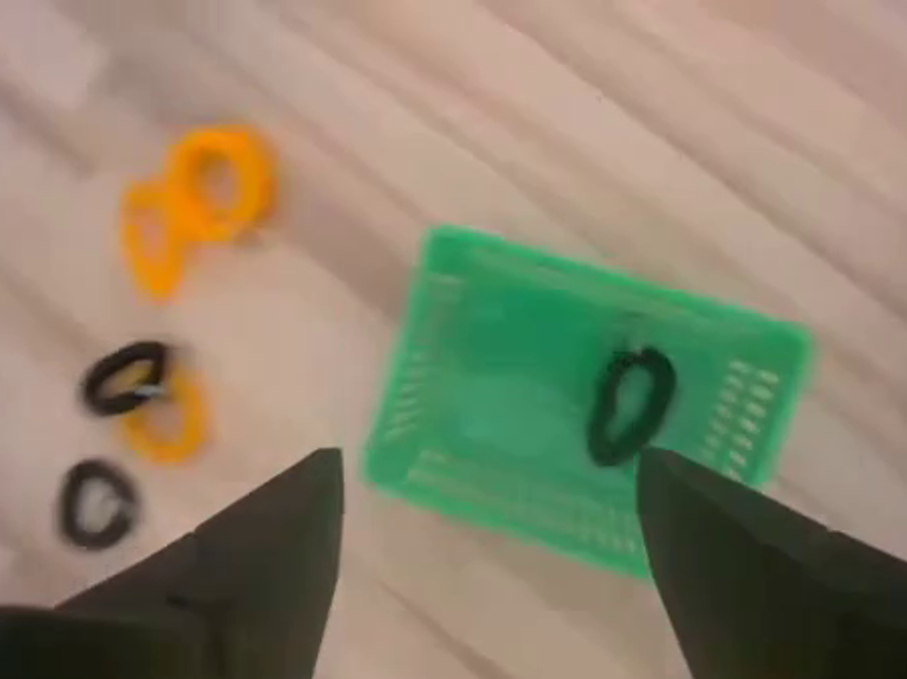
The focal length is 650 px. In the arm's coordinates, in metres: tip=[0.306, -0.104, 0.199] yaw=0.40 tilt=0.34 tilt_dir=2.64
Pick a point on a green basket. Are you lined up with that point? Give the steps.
Green basket: at (523, 318)
Going straight down, the gripper lands at: (549, 365)
Error right in the image ≈ -0.013 m
Error up in the image ≈ 0.022 m
Image right, in the arm's axes = (cos(yaw), sin(yaw)) = (cos(0.40), sin(0.40)) = (0.921, 0.389)
Image up, in the arm's axes = (-sin(yaw), cos(yaw)) = (-0.389, 0.921)
Move = error right · image right + error up · image up = -0.013 · (0.921, 0.389) + 0.022 · (-0.389, 0.921) = (-0.021, 0.015) m
Goal = tip + move = (0.306, -0.104) + (-0.021, 0.015) = (0.285, -0.089) m
Length of the move = √((-0.021)² + 0.015²) = 0.026 m
Lined up (within 0.02 m)? 0.026 ≥ 0.02, so no
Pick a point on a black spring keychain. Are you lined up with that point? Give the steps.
Black spring keychain: at (612, 448)
Going straight down, the gripper lands at: (549, 365)
Error right in the image ≈ 0.031 m
Error up in the image ≈ -0.038 m
Image right, in the arm's axes = (cos(yaw), sin(yaw)) = (cos(0.40), sin(0.40)) = (0.921, 0.389)
Image up, in the arm's axes = (-sin(yaw), cos(yaw)) = (-0.389, 0.921)
Move = error right · image right + error up · image up = 0.031 · (0.921, 0.389) + (-0.038) · (-0.389, 0.921) = (0.043, -0.023) m
Goal = tip + move = (0.306, -0.104) + (0.043, -0.023) = (0.349, -0.127) m
Length of the move = √(0.043² + (-0.023)²) = 0.049 m
Lined up (within 0.02 m)? 0.049 ≥ 0.02, so no
